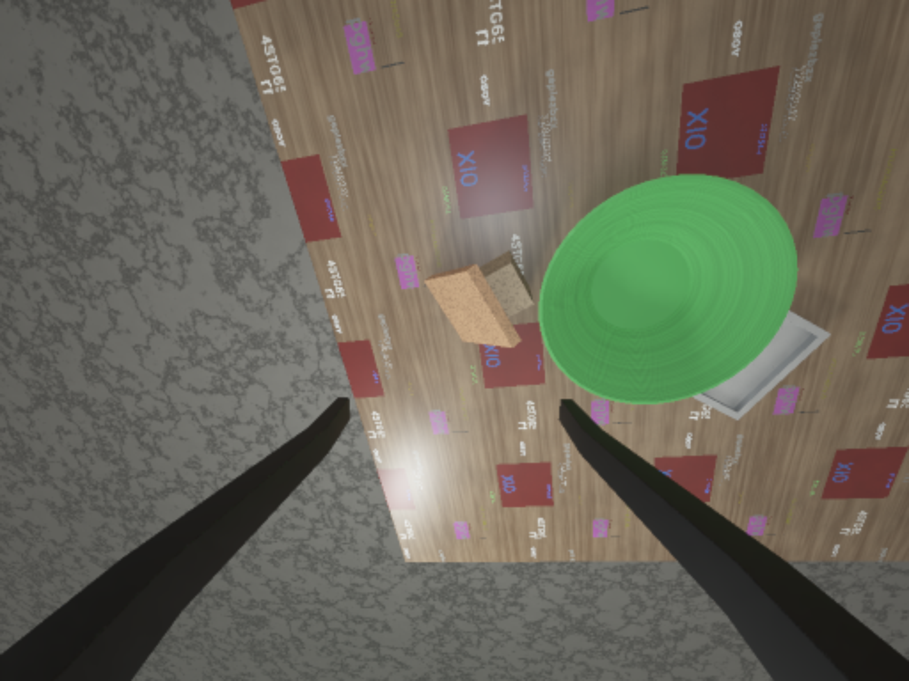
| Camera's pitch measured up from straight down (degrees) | 26° |
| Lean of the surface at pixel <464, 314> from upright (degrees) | 38° |
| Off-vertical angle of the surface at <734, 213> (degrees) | 44° |
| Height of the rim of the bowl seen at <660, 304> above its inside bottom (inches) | 2.2 inches |
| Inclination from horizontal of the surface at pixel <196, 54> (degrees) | 0° |
